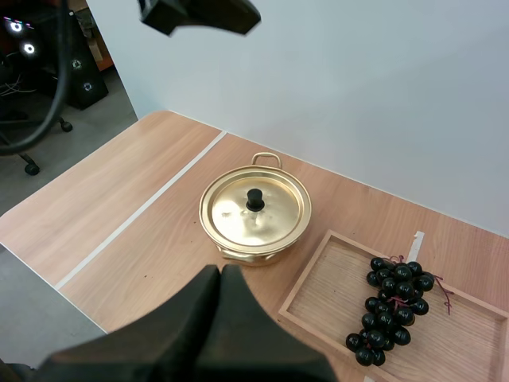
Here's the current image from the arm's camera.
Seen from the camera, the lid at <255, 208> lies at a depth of 45.8 cm.
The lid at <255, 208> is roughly 16.6 cm across.
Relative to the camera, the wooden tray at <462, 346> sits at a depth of 38.6 cm.
